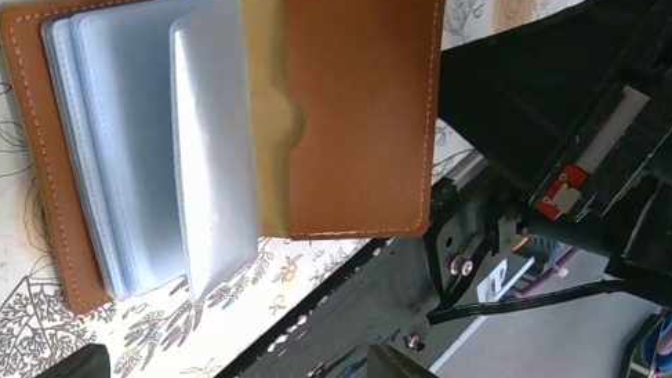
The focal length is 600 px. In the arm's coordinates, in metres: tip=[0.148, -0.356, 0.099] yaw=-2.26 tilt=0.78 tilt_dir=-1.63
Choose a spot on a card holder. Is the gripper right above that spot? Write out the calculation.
Card holder: at (341, 25)
Going straight down, the gripper lands at: (98, 250)
Offset right in the picture ≈ 0.092 m
Offset up in the picture ≈ 0.071 m
Picture right, in the arm's axes = (cos(yaw), sin(yaw)) = (cos(-2.26), sin(-2.26)) = (-0.636, -0.772)
Picture up, in the arm's axes = (-sin(yaw), cos(yaw)) = (0.772, -0.636)
Move = offset right * picture right + offset up * picture up = 0.092 * (-0.636, -0.772) + 0.071 * (0.772, -0.636) = (-0.004, -0.116) m
Target = tip + move = (0.148, -0.356) + (-0.004, -0.116) = (0.144, -0.472) m
Distance to move = sqrt((-0.004)^2 + (-0.116)^2) = 0.116 m
Lined up (within 0.02 m)? 0.116 >= 0.02, so no
